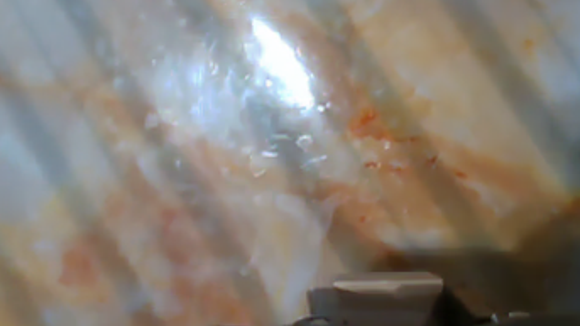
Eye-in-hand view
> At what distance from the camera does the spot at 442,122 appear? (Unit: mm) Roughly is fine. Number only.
309
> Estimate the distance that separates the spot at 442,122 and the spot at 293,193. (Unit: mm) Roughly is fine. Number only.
67
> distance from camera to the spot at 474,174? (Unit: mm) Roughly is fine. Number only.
308
